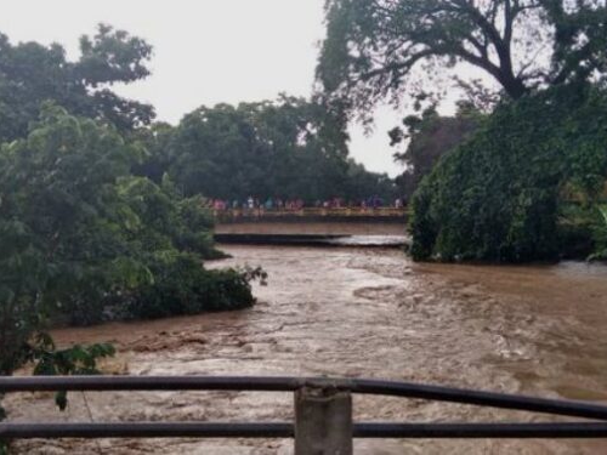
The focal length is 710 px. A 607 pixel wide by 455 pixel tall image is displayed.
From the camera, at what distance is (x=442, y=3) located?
2137cm

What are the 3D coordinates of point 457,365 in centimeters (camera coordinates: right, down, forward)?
(175, 158, 824)

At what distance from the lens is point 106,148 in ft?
14.7

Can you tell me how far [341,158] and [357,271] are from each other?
2616 centimetres

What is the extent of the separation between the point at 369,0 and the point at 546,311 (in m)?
12.7

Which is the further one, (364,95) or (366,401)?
(364,95)

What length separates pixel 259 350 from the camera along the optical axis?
30.0 feet

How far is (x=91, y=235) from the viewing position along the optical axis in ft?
15.3

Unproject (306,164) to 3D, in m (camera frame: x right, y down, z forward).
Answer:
(0.18, -3.84, 43.57)

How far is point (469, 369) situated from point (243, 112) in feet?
121

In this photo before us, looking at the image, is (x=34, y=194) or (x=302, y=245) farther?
(x=302, y=245)

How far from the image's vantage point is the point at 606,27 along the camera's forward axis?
18.4 metres

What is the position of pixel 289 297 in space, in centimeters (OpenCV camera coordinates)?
(-28, 141, 1427)

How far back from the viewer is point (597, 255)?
1729cm

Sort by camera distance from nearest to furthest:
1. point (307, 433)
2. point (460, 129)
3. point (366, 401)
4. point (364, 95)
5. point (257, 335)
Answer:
point (307, 433) < point (366, 401) < point (257, 335) < point (364, 95) < point (460, 129)

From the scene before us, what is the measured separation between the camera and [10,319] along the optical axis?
4.56 m

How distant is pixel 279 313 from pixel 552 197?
11.6 metres

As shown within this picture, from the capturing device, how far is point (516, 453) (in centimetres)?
530

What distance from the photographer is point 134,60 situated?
32.1 metres

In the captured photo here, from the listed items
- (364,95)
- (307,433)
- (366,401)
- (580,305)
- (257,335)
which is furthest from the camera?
(364,95)

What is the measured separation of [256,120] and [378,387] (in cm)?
4185

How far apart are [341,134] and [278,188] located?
19.6 metres
